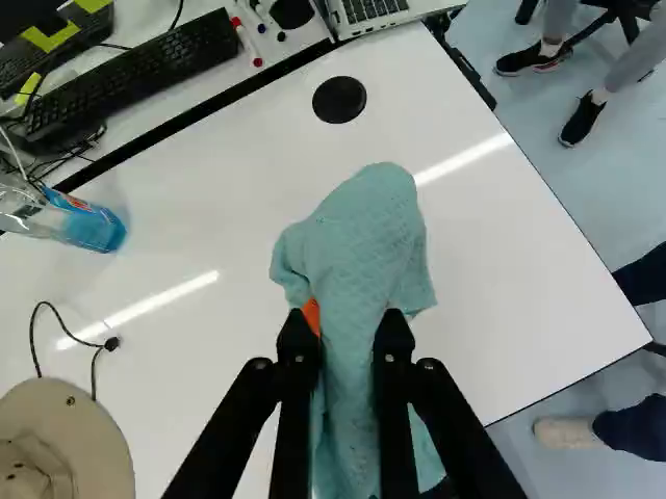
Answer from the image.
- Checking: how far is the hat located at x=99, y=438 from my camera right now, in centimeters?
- about 34 cm
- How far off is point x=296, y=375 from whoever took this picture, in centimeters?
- about 11 cm
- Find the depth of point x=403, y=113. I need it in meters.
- about 0.39 m
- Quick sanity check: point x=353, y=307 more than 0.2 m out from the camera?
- no
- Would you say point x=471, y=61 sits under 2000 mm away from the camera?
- yes
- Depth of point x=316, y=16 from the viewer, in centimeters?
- about 44 cm
